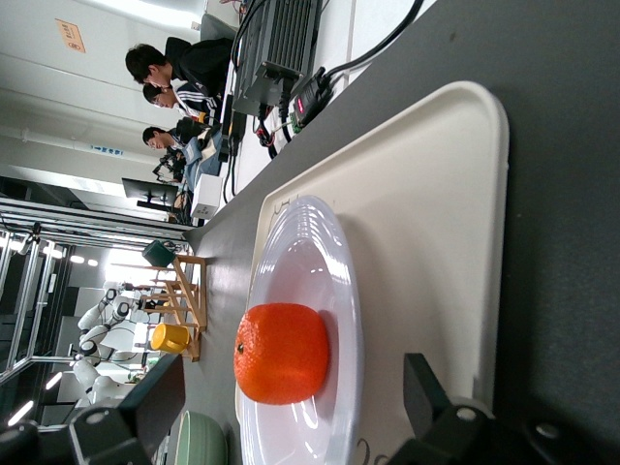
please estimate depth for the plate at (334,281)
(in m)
0.194

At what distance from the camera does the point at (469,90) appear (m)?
0.167

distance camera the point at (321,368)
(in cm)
25.0

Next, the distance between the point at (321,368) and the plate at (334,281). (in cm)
8.6

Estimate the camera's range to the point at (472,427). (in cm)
9.8

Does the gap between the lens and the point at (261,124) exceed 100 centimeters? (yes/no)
No

